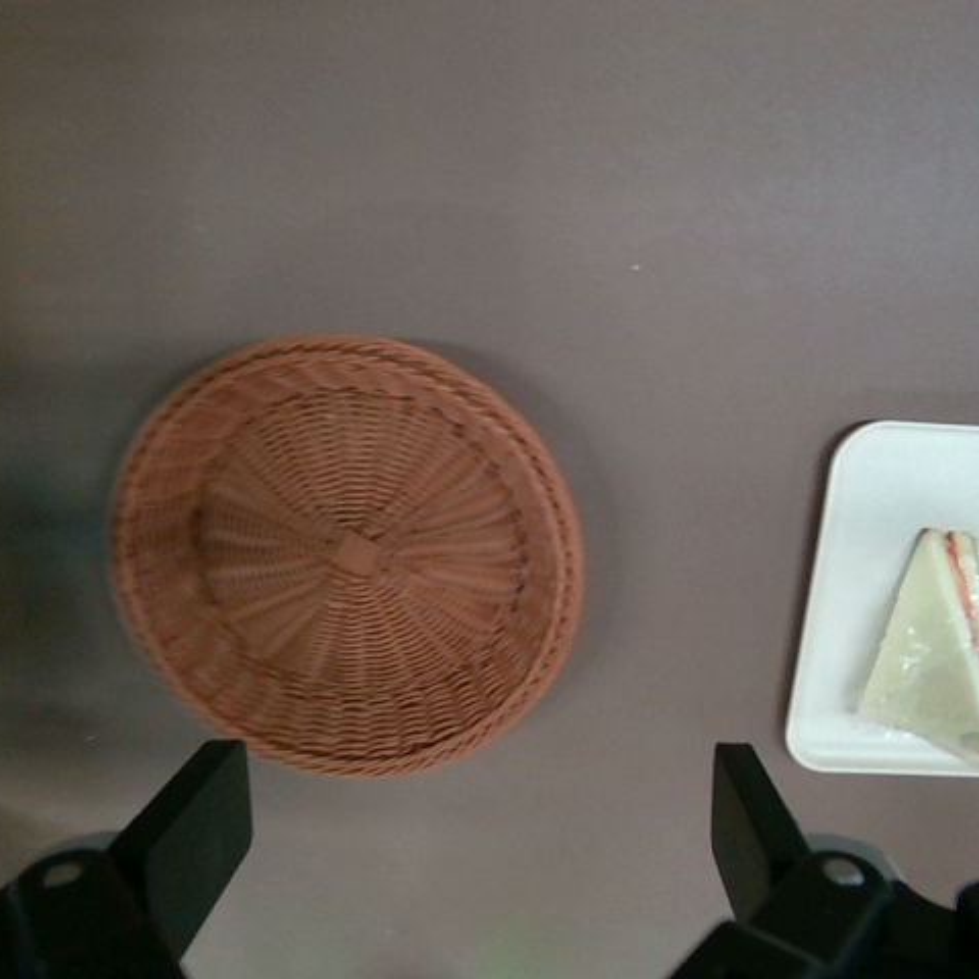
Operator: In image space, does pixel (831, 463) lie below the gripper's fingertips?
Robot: no
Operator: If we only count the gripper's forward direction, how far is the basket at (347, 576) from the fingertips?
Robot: 0.360 meters
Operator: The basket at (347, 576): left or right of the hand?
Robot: left
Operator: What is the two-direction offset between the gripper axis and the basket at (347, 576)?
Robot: left: 0.118 meters and down: 0.059 meters
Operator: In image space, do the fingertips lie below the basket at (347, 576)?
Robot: yes
